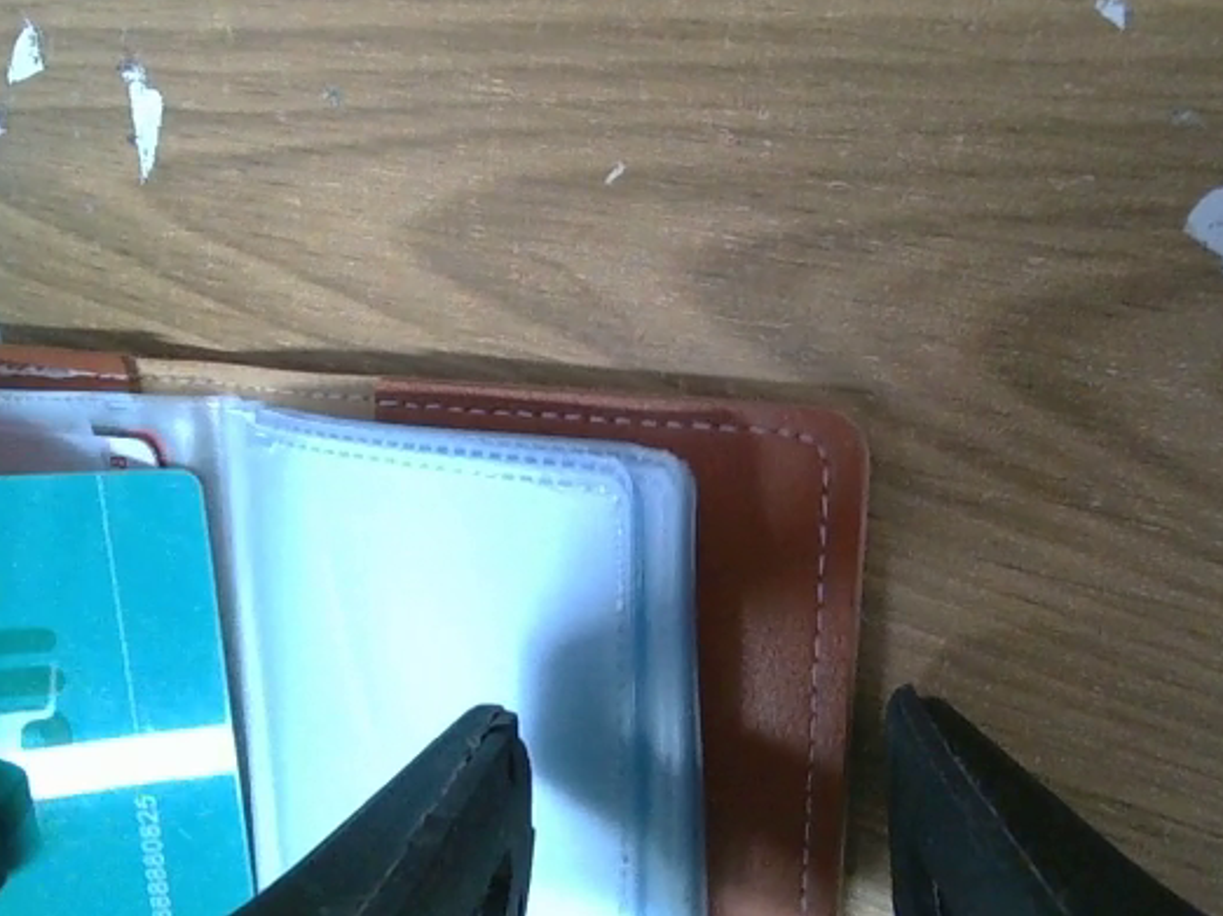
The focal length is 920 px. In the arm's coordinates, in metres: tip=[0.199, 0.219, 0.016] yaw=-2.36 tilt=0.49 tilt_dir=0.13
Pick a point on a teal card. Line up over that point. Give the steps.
Teal card: at (69, 650)
Where the gripper would land: (717, 746)
Offset right in the image ≈ -0.086 m
Offset up in the image ≈ 0.003 m
Image right, in the arm's axes = (cos(yaw), sin(yaw)) = (cos(-2.36), sin(-2.36)) = (-0.710, -0.704)
Image up, in the arm's axes = (-sin(yaw), cos(yaw)) = (0.704, -0.710)
Move = offset right · image right + offset up · image up = -0.086 · (-0.710, -0.704) + 0.003 · (0.704, -0.710) = (0.063, 0.058) m
Goal = tip + move = (0.199, 0.219) + (0.063, 0.058) = (0.262, 0.277) m
Distance to move = √(0.063² + 0.058²) = 0.086 m
Lined up to begin with (within 0.02 m)? 0.086 ≥ 0.02, so no
